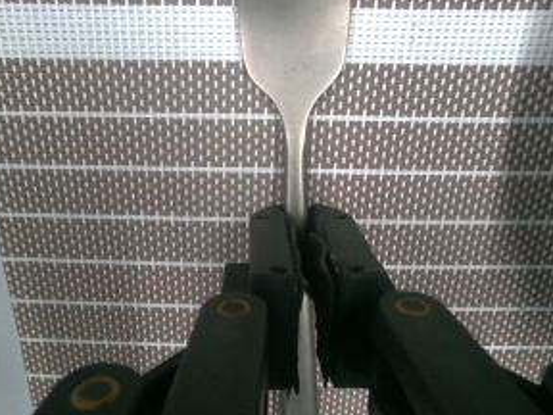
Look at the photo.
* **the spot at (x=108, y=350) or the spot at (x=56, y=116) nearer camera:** The spot at (x=56, y=116)
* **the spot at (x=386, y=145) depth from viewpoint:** 10.3 cm
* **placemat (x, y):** (x=477, y=168)
